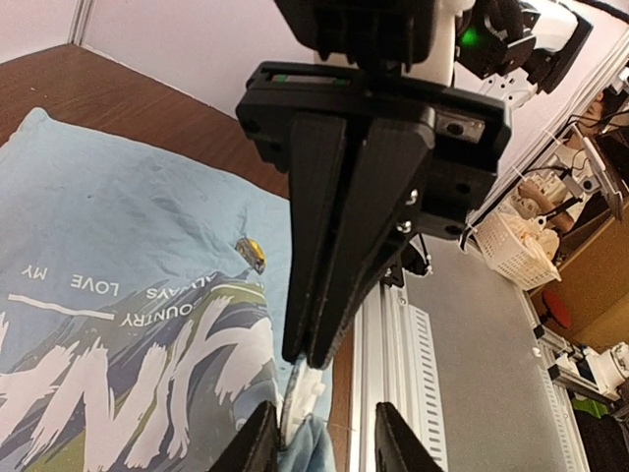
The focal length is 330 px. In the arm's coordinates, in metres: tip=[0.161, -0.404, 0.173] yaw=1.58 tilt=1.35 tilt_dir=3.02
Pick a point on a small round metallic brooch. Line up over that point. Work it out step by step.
Small round metallic brooch: at (251, 254)
Spot straight below the gripper: (316, 423)
Offset right in the picture ≈ -0.009 m
Offset up in the picture ≈ 0.230 m
Picture right, in the arm's axes = (cos(yaw), sin(yaw)) = (cos(1.58), sin(1.58)) = (-0.009, 1.000)
Picture up, in the arm's axes = (-sin(yaw), cos(yaw)) = (-1.000, -0.009)
Move = offset right × picture right + offset up × picture up = -0.009 × (-0.009, 1.000) + 0.230 × (-1.000, -0.009) = (-0.230, -0.011) m
Goal = tip + move = (0.161, -0.404) + (-0.230, -0.011) = (-0.069, -0.415) m
Distance to move = √((-0.230)² + (-0.011)²) = 0.230 m
Already lined up (within 0.02 m)? 0.230 ≥ 0.02, so no
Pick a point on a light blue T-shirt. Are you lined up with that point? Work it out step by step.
Light blue T-shirt: at (119, 226)
Spot straight below the gripper: (316, 423)
Offset right in the picture ≈ -0.149 m
Offset up in the picture ≈ 0.193 m
Picture right, in the arm's axes = (cos(yaw), sin(yaw)) = (cos(1.58), sin(1.58)) = (-0.009, 1.000)
Picture up, in the arm's axes = (-sin(yaw), cos(yaw)) = (-1.000, -0.009)
Move = offset right × picture right + offset up × picture up = -0.149 × (-0.009, 1.000) + 0.193 × (-1.000, -0.009) = (-0.192, -0.151) m
Goal = tip + move = (0.161, -0.404) + (-0.192, -0.151) = (-0.031, -0.555) m
Distance to move = √((-0.192)² + (-0.151)²) = 0.244 m
Lined up (within 0.02 m)? 0.244 ≥ 0.02, so no
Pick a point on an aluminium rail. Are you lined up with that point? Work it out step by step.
Aluminium rail: at (393, 325)
Spot straight below the gripper: (316, 423)
Offset right in the picture ≈ 0.188 m
Offset up in the picture ≈ 0.213 m
Picture right, in the arm's axes = (cos(yaw), sin(yaw)) = (cos(1.58), sin(1.58)) = (-0.009, 1.000)
Picture up, in the arm's axes = (-sin(yaw), cos(yaw)) = (-1.000, -0.009)
Move = offset right × picture right + offset up × picture up = 0.188 × (-0.009, 1.000) + 0.213 × (-1.000, -0.009) = (-0.215, 0.186) m
Goal = tip + move = (0.161, -0.404) + (-0.215, 0.186) = (-0.054, -0.218) m
Distance to move = √((-0.215)² + 0.186²) = 0.284 m
Lined up (within 0.02 m)? 0.284 ≥ 0.02, so no
